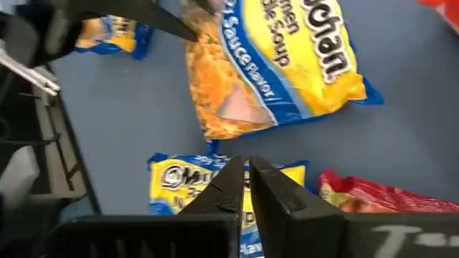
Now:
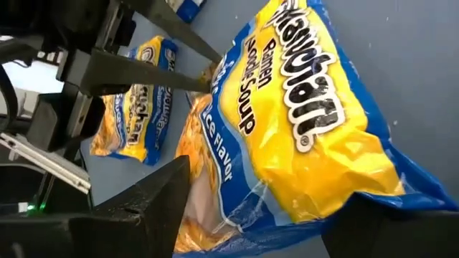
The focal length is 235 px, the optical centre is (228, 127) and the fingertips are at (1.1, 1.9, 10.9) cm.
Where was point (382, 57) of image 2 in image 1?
out of view
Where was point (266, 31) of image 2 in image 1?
out of view
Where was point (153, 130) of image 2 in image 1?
[141, 25]
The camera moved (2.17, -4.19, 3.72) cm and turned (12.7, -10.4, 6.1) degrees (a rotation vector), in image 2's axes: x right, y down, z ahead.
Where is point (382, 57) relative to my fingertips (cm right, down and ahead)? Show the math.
Match in image 1: out of view, so can't triangulate
Depth by eye: about 10.7 cm
Right of the camera = (x - centre x) * depth / focal length = (382 - 228) * 10.7 / 235 = 7.0 cm
Down from the camera = (y - centre y) * depth / focal length = (57 - 127) * 10.7 / 235 = -3.2 cm
Offset = (right, down, depth) - fingertips = (7.0, -3.2, 10.7) - (1.1, 1.9, 10.9) = (5.9, -5.1, -0.2) cm
Between the fingers? no
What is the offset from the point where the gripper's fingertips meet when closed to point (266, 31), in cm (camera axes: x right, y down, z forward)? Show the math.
Match in image 1: out of view, so can't triangulate
Depth by eye: about 12.1 cm
Right of the camera = (x - centre x) * depth / focal length = (266 - 228) * 12.1 / 235 = 2.0 cm
Down from the camera = (y - centre y) * depth / focal length = (31 - 127) * 12.1 / 235 = -4.9 cm
Offset = (right, down, depth) - fingertips = (2.0, -4.9, 12.1) - (1.1, 1.9, 10.9) = (0.9, -6.8, 1.2) cm
Between the fingers? no
